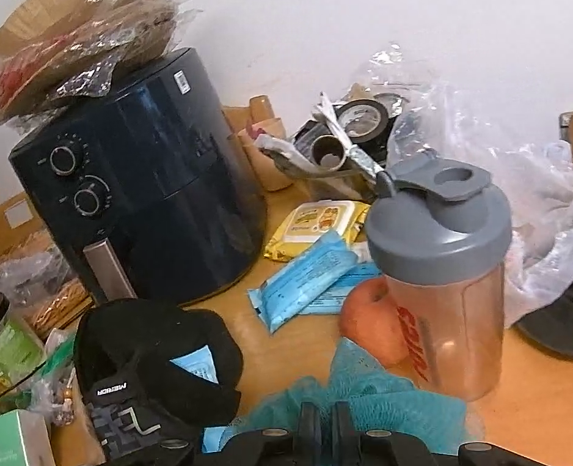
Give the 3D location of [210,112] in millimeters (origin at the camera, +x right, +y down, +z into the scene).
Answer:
(-90, -143, 525)

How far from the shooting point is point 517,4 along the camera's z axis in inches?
25.39

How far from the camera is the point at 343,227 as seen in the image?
50.3 centimetres

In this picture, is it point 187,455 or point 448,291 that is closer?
point 187,455

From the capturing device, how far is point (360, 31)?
70.3 cm

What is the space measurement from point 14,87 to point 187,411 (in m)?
0.341

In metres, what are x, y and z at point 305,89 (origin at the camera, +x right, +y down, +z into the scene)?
(0.029, -0.247, 0.760)

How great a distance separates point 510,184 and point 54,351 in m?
0.604

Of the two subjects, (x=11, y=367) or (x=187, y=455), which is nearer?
(x=187, y=455)

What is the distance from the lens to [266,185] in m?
0.719

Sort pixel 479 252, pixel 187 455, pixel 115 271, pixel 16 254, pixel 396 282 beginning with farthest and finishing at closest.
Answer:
pixel 16 254
pixel 115 271
pixel 396 282
pixel 479 252
pixel 187 455

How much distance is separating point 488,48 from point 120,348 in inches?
28.37

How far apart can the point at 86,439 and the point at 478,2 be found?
2.751ft

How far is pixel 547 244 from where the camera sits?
30.7 cm

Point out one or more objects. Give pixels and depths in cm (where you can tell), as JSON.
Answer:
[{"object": "black knit hat", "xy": [159, 349], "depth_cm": 37.6}, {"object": "dark air fryer", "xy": [147, 190], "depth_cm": 46.4}, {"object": "apple", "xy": [370, 318], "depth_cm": 35.8}, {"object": "teal mesh bath sponge", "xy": [391, 398]}, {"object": "grey-lidded shaker bottle", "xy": [443, 276], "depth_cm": 23.3}]

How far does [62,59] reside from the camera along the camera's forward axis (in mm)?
364

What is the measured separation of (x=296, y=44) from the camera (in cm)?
72.1

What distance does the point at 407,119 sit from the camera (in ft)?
1.457
